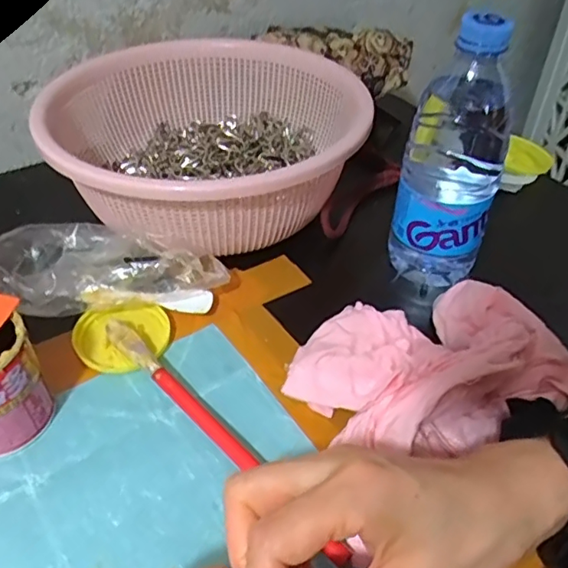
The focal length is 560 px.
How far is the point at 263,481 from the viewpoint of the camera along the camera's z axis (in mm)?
237

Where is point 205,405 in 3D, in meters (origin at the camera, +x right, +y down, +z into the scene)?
(-0.051, 0.079, 0.360)

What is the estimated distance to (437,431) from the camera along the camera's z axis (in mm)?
337

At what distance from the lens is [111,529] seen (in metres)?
0.30

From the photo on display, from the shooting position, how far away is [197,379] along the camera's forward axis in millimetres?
377

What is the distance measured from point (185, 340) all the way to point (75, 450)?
4.16 inches

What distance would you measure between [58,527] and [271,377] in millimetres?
153

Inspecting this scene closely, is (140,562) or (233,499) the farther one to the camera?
(140,562)

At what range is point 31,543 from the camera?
11.69 inches

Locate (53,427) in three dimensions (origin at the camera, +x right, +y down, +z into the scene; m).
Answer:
(-0.146, 0.091, 0.353)

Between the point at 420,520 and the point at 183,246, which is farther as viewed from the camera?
the point at 183,246

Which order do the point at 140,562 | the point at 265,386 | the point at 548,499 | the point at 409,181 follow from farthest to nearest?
the point at 409,181 → the point at 265,386 → the point at 140,562 → the point at 548,499

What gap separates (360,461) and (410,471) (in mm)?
21

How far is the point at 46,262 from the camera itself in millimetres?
446

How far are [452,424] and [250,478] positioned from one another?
156 mm

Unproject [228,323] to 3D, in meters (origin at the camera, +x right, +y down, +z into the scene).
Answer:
(-0.042, 0.030, 0.420)

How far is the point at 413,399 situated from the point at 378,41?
46.5 cm

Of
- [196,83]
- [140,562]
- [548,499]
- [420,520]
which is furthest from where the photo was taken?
[196,83]

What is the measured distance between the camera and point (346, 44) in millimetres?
613

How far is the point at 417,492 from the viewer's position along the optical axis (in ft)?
0.73

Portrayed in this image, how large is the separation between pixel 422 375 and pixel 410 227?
0.486 feet

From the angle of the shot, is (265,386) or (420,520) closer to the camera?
(420,520)

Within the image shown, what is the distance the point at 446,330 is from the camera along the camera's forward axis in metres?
0.40
